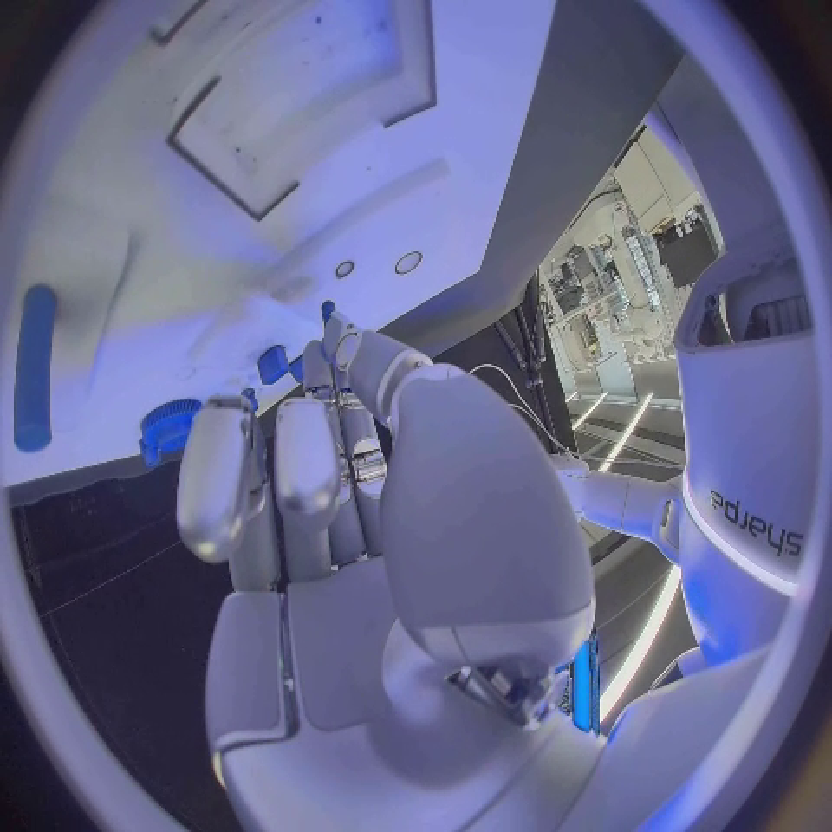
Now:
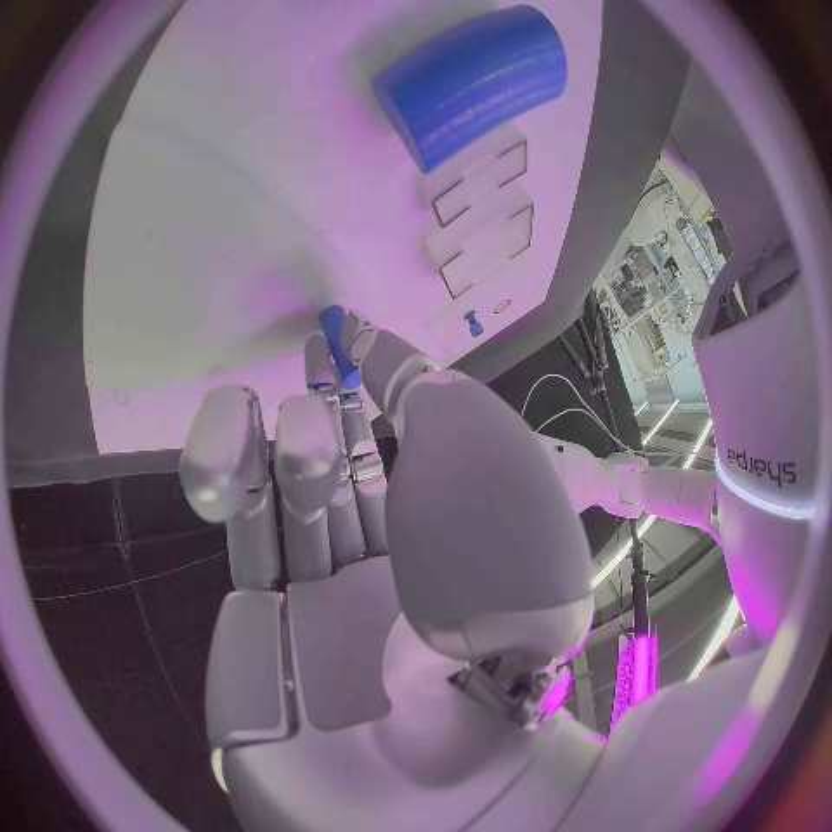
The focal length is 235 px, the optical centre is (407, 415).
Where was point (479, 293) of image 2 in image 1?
[357, 232]
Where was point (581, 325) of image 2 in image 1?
[520, 313]
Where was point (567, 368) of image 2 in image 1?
[504, 358]
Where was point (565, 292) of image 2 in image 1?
[508, 265]
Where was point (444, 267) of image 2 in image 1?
[194, 139]
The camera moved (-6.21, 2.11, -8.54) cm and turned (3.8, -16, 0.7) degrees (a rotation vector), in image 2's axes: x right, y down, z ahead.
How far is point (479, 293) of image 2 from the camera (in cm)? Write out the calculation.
Match in image 1: (357, 232)
Lens distortion: too large to triangulate
Depth ≈ 20.0 cm
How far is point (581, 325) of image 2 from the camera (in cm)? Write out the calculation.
Match in image 1: (520, 313)
Lens distortion: too large to triangulate
Depth ≈ 65.2 cm
